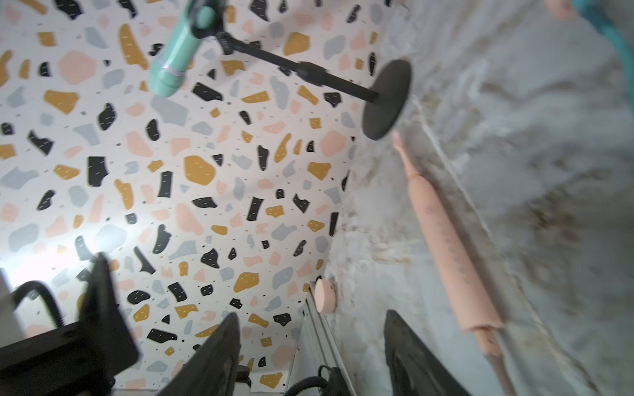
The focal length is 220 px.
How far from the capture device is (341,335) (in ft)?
1.131

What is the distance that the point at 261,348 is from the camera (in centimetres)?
54.0

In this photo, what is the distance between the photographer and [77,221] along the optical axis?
43.6 cm

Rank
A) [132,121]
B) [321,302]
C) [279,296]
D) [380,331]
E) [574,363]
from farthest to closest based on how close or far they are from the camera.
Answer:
1. [279,296]
2. [132,121]
3. [321,302]
4. [380,331]
5. [574,363]

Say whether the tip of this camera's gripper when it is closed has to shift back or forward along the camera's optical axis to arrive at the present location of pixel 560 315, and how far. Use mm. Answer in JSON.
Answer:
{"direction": "forward", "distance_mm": 25}

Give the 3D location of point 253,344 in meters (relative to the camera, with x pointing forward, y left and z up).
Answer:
(0.536, 0.141, -0.333)

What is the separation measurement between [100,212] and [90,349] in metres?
0.383

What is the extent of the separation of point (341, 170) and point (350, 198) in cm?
11.8

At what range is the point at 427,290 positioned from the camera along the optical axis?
20.8 cm

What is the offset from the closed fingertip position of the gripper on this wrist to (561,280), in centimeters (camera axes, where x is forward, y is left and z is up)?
(2.7, -13.7, 0.7)

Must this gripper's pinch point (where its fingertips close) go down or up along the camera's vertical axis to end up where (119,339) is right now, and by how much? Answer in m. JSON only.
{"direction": "down", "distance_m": 0.044}

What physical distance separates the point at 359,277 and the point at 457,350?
0.165 metres

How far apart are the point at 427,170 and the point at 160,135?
0.483 m

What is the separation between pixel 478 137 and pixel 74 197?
65.2 cm

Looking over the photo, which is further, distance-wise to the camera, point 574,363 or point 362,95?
point 362,95

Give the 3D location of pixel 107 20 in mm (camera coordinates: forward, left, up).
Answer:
(404, 373, 300)

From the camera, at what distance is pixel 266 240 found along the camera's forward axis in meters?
0.511

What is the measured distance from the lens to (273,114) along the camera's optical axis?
0.479m

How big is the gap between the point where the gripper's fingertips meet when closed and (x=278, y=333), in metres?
0.527

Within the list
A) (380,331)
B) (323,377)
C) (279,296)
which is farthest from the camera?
(279,296)

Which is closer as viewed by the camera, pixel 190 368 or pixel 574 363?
pixel 190 368

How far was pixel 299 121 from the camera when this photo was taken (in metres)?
0.490

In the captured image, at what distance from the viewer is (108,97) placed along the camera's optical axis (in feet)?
1.381

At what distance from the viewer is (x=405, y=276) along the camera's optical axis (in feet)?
0.783

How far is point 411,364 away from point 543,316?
0.382ft

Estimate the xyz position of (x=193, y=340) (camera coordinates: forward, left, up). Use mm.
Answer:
(506, 269, -304)

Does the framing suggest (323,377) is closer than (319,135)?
Yes
